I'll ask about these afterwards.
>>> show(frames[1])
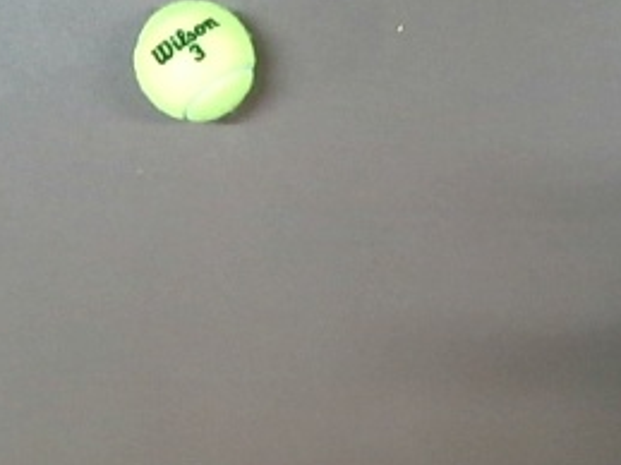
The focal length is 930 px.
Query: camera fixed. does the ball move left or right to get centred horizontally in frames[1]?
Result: right
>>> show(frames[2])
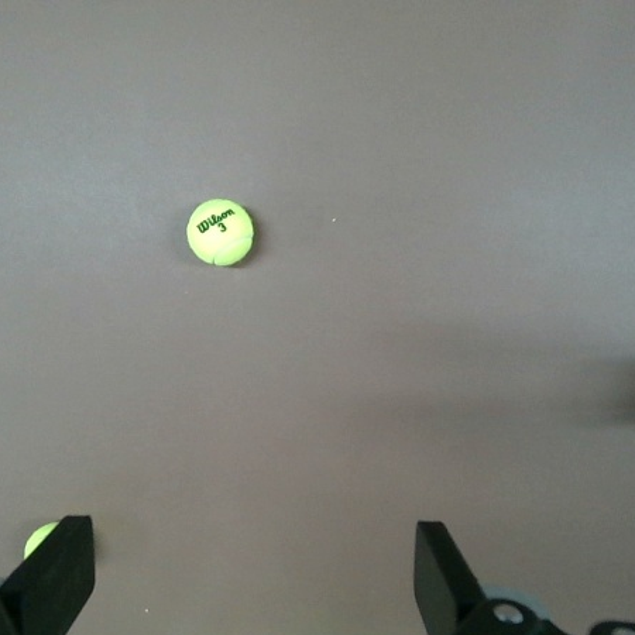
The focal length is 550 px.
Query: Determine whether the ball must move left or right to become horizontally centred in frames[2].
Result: right
